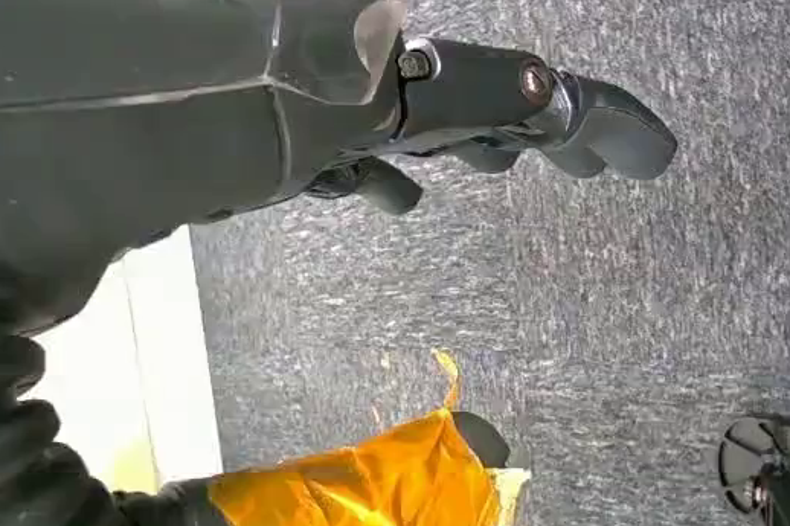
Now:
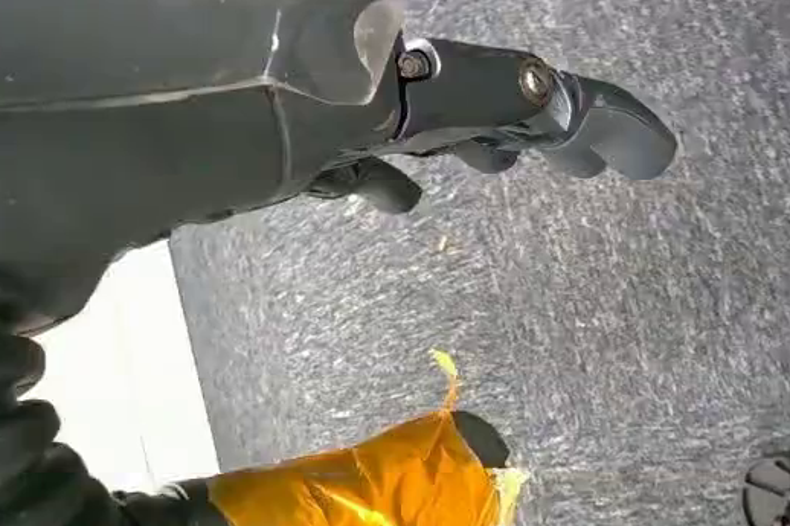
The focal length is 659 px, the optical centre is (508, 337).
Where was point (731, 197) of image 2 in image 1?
[770, 149]
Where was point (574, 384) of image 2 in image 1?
[572, 313]
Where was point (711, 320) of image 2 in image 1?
[723, 274]
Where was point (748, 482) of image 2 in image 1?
[727, 437]
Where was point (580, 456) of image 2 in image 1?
[566, 383]
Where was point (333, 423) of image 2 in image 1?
[323, 308]
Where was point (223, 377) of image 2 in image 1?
[215, 243]
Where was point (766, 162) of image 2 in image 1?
out of view
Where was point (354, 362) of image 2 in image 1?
[352, 251]
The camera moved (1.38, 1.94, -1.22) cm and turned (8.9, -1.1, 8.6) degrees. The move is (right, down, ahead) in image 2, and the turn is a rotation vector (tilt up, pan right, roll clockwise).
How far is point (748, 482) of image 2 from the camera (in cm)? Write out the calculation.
Match in image 1: (727, 437)
Lens distortion: small
With the camera's turn undone = (727, 437) rotated by (-8.9, 1.1, -8.6) degrees = (769, 509)
Disparity in y = 509 - 482 = 27 px
Pixels from centre = 509 - 337 = 172 px
Depth = (focal length * move down - pixels from centre * move ahead) / disparity = (659 * 1.94 - 172 * (-1.22)) / 27 = (1278.46 - (-209.84)) / 27 = 1488.3 / 27 = 55.1 cm
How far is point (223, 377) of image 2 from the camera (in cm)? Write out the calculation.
Match in image 1: (215, 243)
Lens distortion: small
With the camera's turn undone = (215, 243) rotated by (-8.9, 1.1, -8.6) degrees = (228, 389)
Disparity in y = 389 - 377 = 12 px
Pixels from centre = 389 - 337 = 52 px
Depth = (focal length * move down - pixels from centre * move ahead) / disparity = (659 * 1.94 - 52 * (-1.22)) / 12 = (1278.46 - (-63.44)) / 12 = 1341.9 / 12 = 111.8 cm
